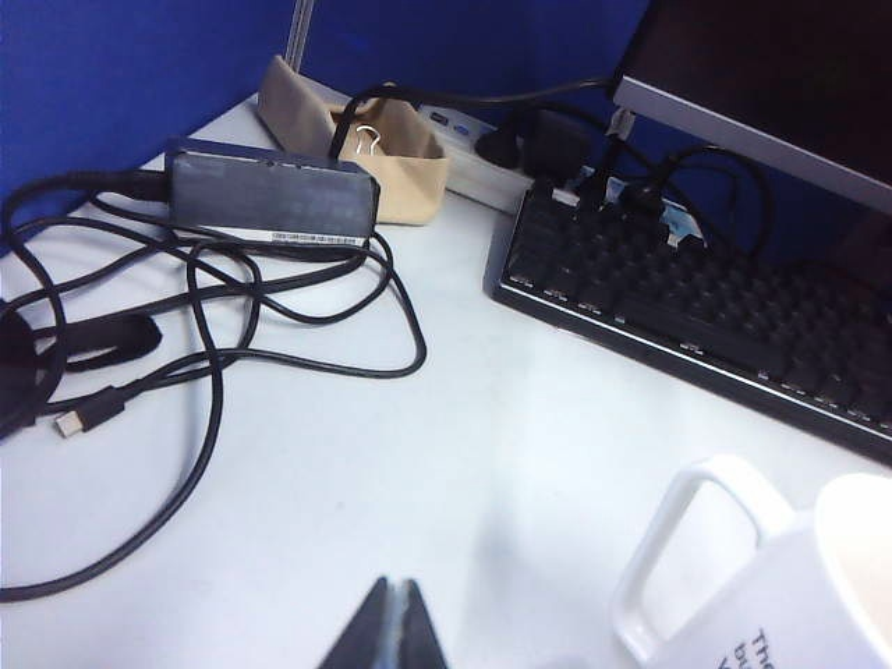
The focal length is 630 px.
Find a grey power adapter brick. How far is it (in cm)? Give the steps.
Position in the image: (272, 195)
Endpoints: (169, 181), (377, 210)
Size in pixels = √((377 − 169)² + (210 − 181)²) = 210 px
True size ≈ 11.1 cm
Depth = focal length × true size / size in pixels = 630 × 11.1 / 210 = 33.3 cm
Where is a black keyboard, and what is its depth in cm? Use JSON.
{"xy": [697, 314], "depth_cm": 42.2}
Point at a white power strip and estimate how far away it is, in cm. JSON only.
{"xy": [478, 170], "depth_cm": 50.1}
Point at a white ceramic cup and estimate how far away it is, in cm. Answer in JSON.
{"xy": [781, 587], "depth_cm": 15.0}
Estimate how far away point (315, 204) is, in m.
0.36
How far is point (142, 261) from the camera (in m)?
0.32
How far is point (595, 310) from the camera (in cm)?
41.0
